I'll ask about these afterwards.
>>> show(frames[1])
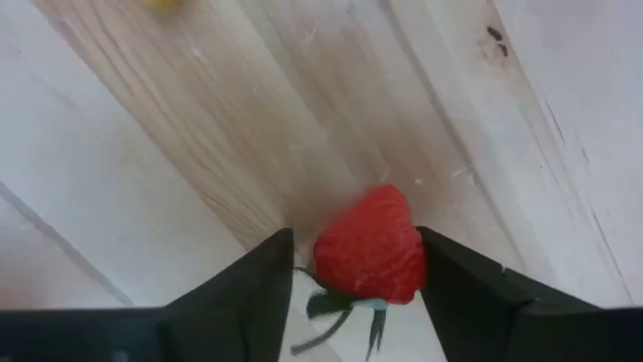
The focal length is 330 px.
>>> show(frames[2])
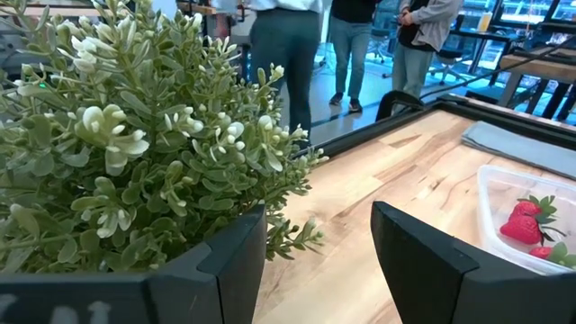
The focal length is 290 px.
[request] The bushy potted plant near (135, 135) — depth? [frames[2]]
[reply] 8.1 cm.
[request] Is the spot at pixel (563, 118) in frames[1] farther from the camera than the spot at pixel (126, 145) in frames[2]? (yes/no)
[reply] Yes.
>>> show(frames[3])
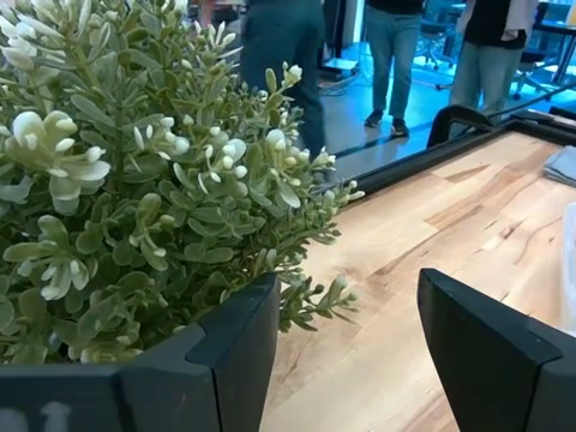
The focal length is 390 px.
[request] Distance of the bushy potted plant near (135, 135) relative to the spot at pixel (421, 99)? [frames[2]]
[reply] 72.9 cm.
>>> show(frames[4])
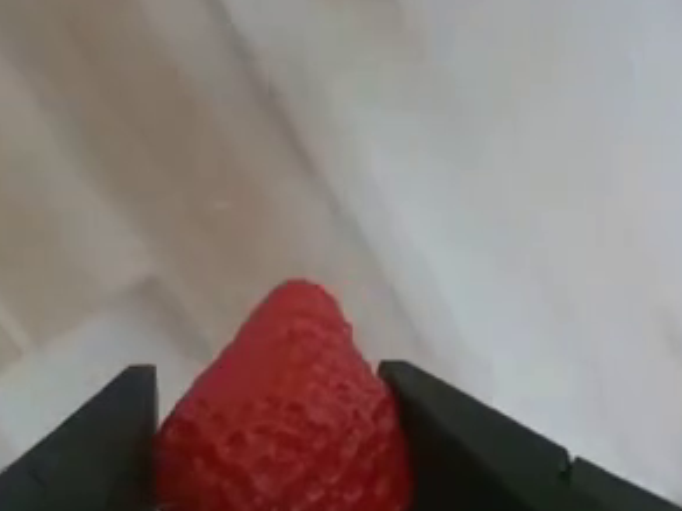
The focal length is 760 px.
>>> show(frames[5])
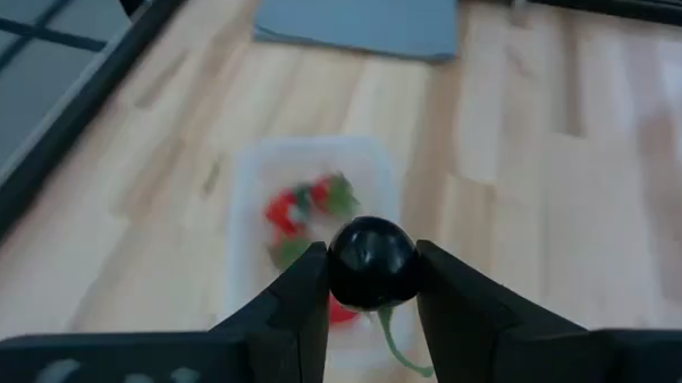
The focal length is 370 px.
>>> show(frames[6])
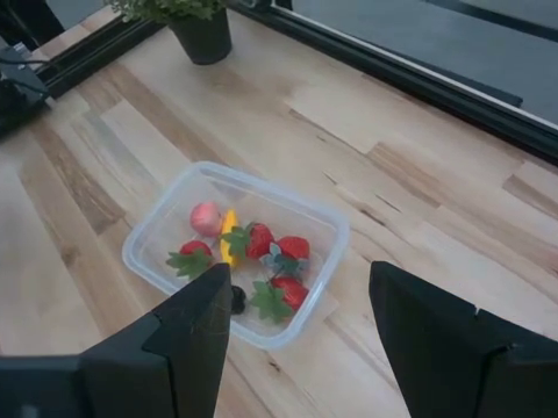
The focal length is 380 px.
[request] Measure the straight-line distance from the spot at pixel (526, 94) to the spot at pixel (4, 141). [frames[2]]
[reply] 306.5 cm.
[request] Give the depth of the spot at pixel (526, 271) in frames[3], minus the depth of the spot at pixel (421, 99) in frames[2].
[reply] -34.7 cm.
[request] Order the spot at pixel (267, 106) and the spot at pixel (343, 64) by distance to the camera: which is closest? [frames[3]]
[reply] The spot at pixel (267, 106).
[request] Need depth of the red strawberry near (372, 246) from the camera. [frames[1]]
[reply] 9.1 cm.
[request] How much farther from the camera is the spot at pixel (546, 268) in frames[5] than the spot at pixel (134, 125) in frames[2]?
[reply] 20.1 cm.
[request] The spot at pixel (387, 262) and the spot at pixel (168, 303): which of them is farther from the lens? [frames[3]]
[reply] The spot at pixel (387, 262).
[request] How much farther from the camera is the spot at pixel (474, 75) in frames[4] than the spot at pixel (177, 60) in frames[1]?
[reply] 5.6 cm.
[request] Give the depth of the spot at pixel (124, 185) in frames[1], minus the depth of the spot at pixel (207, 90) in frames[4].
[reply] -3.0 cm.
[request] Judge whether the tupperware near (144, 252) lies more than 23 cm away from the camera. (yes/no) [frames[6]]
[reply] Yes.
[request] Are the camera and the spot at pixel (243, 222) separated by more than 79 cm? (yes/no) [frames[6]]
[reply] No.
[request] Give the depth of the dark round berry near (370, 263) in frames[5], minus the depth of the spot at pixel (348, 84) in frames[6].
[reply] -36.5 cm.
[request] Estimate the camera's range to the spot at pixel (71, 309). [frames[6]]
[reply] 36.0 cm.
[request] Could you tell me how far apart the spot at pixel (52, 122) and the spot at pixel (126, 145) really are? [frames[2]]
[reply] 4.5 cm.
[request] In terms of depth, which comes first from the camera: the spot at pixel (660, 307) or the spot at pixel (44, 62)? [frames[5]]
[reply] The spot at pixel (660, 307).
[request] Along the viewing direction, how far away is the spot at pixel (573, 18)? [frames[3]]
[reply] 342.6 cm.
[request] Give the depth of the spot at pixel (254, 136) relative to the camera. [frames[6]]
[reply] 44.0 cm.
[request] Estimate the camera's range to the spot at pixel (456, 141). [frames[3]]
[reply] 61.0 cm.
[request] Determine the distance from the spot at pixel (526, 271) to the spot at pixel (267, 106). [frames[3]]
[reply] 31.0 cm.
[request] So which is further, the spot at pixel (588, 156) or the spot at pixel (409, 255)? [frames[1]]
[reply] The spot at pixel (588, 156).
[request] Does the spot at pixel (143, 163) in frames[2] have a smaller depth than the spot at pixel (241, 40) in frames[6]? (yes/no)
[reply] Yes.
